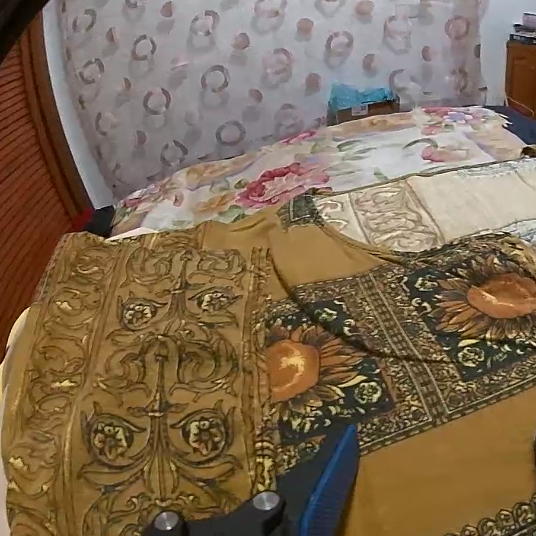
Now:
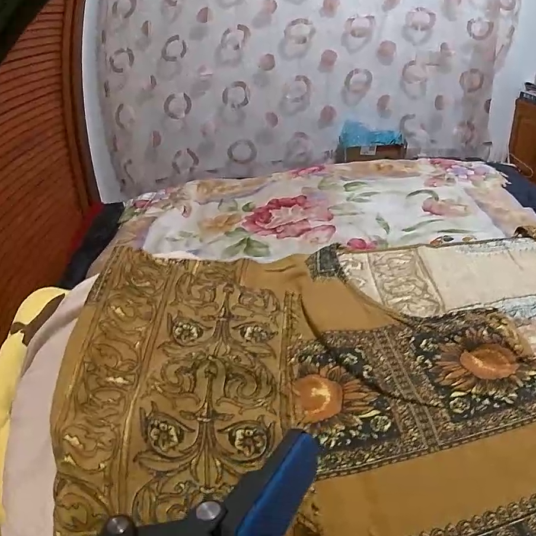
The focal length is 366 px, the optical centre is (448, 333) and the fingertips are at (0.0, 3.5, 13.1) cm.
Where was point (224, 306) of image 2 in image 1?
[180, 276]
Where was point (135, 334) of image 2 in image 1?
[82, 328]
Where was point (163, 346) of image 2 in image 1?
[112, 335]
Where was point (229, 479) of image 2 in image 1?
[186, 487]
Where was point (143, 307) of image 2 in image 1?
[90, 296]
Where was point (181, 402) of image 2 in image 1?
[129, 397]
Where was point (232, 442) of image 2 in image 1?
[186, 439]
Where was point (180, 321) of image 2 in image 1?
[132, 303]
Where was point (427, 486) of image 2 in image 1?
[433, 473]
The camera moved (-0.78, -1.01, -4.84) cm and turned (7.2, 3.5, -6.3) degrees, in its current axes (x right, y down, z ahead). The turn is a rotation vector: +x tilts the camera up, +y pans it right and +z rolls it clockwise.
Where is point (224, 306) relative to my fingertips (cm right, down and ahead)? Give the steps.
In image 1: (180, 276)
Lens distortion: too large to triangulate
Estimated depth ≈ 19.8 cm
Right of the camera ≈ -14.0 cm
Down from the camera ≈ -1.7 cm
Offset = (right, down, depth) - fingertips = (-14.0, -1.7, 19.8) - (0.0, 3.5, 13.1) = (-14.0, -5.2, 6.7) cm
Would the fingertips close on that exact spot? no
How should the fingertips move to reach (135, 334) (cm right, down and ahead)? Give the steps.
In image 1: (82, 328)
Lens distortion: too large to triangulate
Estimated depth ≈ 14.4 cm
Right of the camera ≈ -17.0 cm
Down from the camera ≈ 0.1 cm
Offset = (right, down, depth) - fingertips = (-17.0, 0.1, 14.4) - (0.0, 3.5, 13.1) = (-17.0, -3.4, 1.3) cm
Would the fingertips close on that exact spot? no
